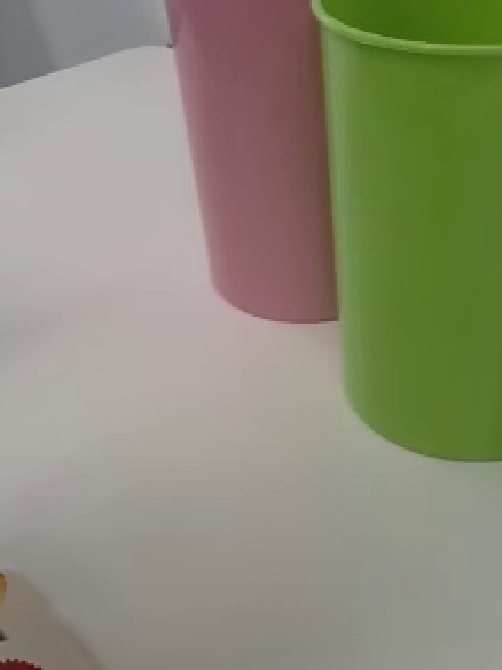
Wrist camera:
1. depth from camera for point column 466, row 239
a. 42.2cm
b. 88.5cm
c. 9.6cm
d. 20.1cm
a
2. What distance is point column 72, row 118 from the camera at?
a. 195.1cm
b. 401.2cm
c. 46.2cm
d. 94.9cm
d
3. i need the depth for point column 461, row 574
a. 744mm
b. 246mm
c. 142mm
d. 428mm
d
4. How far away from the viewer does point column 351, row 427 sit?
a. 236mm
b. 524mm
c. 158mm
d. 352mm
b
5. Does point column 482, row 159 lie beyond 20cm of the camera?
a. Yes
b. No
a
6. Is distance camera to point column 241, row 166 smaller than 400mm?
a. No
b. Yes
a
